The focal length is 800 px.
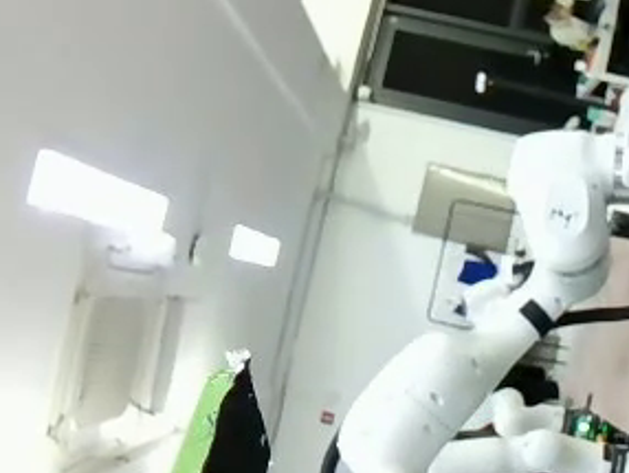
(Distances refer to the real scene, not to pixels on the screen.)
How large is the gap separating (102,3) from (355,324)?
3.578 m

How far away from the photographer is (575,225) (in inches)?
33.76

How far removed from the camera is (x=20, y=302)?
7.583 ft

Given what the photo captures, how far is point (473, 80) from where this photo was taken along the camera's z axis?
18.853 ft

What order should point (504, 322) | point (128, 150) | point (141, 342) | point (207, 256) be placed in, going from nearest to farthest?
point (504, 322), point (128, 150), point (141, 342), point (207, 256)

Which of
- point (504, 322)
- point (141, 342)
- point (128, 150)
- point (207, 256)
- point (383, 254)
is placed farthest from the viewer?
point (383, 254)

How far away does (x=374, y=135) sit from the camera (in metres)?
5.802

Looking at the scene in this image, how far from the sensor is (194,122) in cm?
330.1

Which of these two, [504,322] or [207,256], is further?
[207,256]

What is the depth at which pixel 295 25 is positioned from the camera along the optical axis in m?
4.304

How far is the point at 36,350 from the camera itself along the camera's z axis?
245.0 cm

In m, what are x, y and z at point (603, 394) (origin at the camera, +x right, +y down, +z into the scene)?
(0.799, 0.456, 2.136)

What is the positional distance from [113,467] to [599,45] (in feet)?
12.023

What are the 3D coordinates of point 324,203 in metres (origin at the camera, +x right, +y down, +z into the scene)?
(0.066, -0.232, 5.728)

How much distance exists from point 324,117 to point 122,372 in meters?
2.750

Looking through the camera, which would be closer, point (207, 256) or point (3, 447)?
point (3, 447)

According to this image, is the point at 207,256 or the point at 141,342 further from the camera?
the point at 207,256

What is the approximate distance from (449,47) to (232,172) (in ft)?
8.767

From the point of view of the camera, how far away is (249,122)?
3.941m

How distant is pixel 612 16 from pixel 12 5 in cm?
373.5

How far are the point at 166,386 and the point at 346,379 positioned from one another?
89.35 inches

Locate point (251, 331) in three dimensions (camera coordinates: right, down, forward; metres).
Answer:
(-0.370, 0.547, 4.653)

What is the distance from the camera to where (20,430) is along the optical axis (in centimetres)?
242.2
